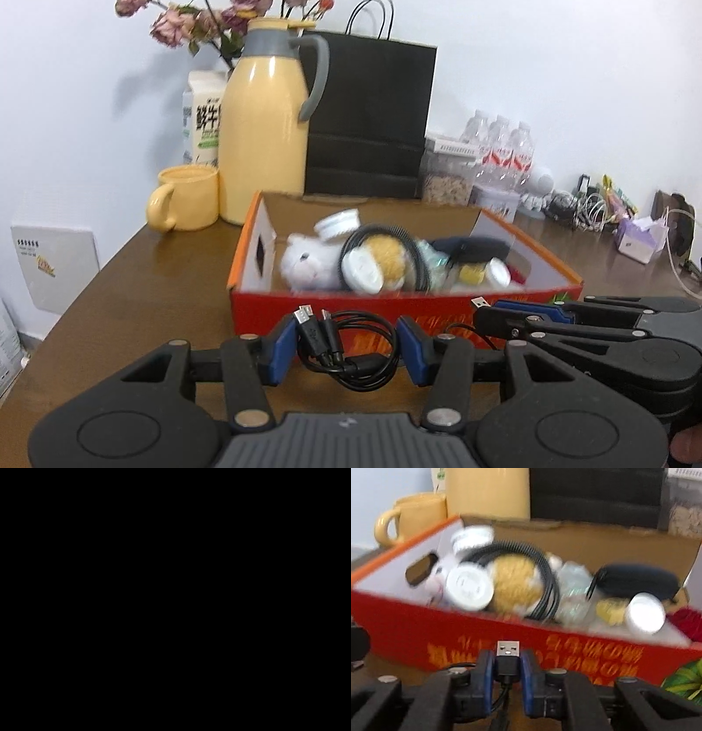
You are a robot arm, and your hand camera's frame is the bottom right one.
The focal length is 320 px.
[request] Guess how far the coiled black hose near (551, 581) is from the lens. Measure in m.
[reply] That's 0.265 m.
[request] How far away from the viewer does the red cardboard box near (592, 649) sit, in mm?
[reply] The camera is 185 mm from the red cardboard box near (592, 649).
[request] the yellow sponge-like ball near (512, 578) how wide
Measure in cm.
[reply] I'd say 3.9 cm.
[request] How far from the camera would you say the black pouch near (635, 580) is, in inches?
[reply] 9.1 in, roughly.
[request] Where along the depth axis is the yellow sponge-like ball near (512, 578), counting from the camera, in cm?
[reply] 27.5 cm from the camera.
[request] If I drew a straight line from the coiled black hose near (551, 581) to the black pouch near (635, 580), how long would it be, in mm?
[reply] Somewhere around 70 mm.
